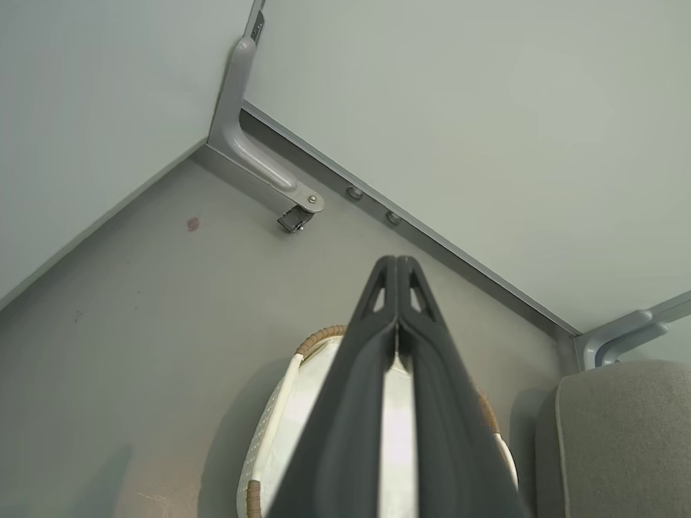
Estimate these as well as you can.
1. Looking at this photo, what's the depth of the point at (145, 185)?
47.3 centimetres
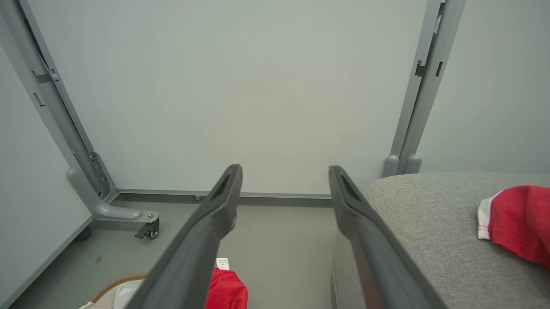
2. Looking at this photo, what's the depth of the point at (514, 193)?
23.7 centimetres
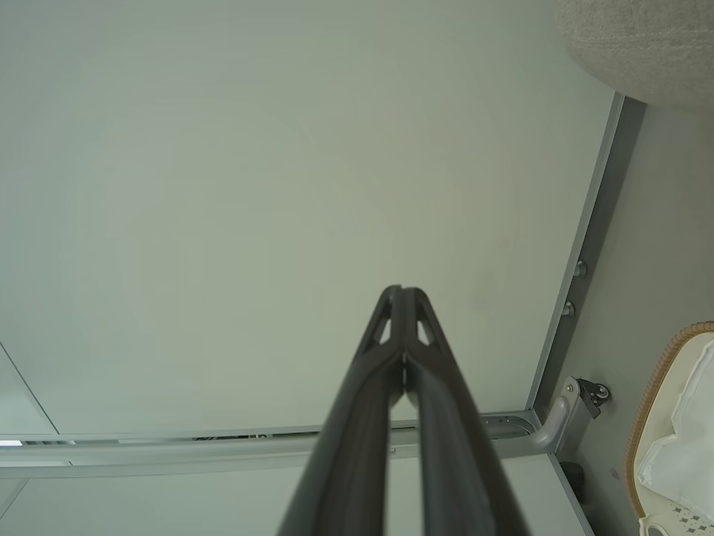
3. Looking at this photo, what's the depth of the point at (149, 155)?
60.3 centimetres
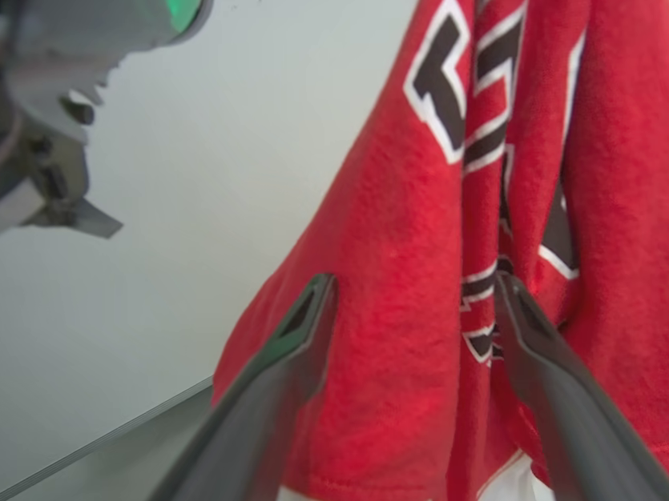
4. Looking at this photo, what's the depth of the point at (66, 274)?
44.3 centimetres
